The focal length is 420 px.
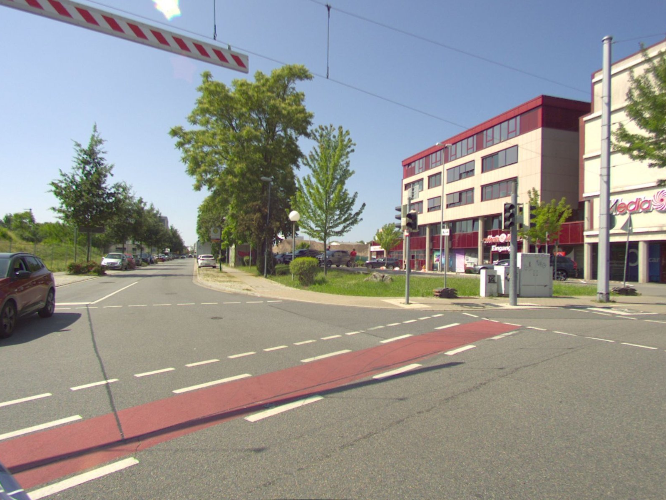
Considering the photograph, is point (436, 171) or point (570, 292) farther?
point (436, 171)

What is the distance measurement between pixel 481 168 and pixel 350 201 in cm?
3653

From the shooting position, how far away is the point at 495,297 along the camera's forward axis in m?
15.5

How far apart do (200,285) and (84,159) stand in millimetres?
15723

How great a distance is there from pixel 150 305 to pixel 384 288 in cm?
859

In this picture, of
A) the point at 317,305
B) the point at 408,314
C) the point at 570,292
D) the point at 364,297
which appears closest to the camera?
the point at 408,314

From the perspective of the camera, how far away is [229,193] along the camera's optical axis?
28065 millimetres

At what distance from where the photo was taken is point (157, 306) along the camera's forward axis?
12393 mm

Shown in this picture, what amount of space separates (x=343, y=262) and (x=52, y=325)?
91.3ft

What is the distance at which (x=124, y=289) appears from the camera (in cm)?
1848

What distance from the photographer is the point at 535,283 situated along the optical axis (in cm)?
1610

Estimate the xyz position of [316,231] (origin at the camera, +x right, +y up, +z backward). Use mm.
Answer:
(-940, 1043, -23685)

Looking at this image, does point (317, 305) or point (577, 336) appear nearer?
point (577, 336)

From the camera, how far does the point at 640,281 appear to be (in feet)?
133

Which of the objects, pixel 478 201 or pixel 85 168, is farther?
pixel 478 201

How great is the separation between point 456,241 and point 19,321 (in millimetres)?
57002

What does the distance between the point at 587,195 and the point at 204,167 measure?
34157mm

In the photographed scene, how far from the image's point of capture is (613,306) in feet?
46.8

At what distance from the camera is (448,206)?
6093cm

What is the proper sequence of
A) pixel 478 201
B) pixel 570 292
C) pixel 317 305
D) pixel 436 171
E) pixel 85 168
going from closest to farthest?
pixel 317 305
pixel 570 292
pixel 85 168
pixel 478 201
pixel 436 171

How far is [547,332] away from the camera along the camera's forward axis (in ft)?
29.6

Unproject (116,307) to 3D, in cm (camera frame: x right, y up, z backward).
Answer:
(-655, -168, -1226)

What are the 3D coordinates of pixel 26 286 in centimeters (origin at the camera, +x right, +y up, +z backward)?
(-662, -78, -864)
